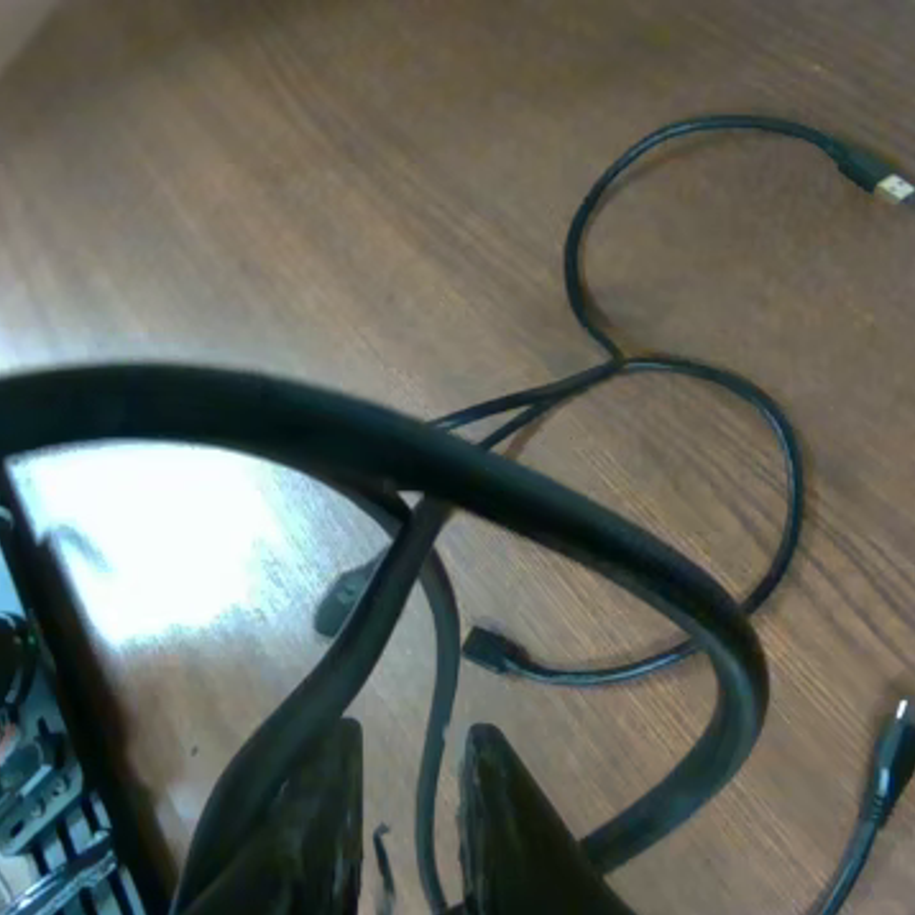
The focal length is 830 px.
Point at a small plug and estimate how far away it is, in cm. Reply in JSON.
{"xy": [898, 750], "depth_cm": 29.6}
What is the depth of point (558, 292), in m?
0.424
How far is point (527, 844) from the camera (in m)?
0.065
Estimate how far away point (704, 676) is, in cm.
33.5
